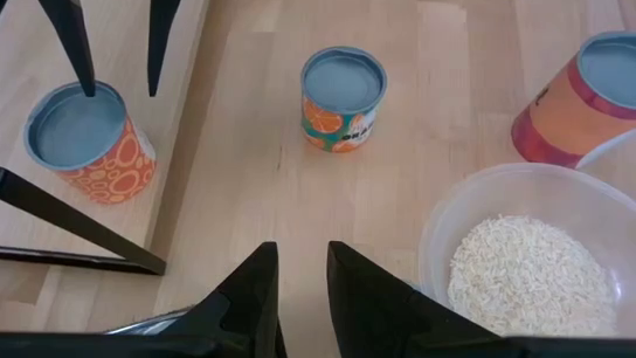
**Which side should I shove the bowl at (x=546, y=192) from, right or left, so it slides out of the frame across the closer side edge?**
left

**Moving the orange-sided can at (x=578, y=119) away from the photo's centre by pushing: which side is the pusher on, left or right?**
left

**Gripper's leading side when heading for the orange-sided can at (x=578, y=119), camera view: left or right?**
right

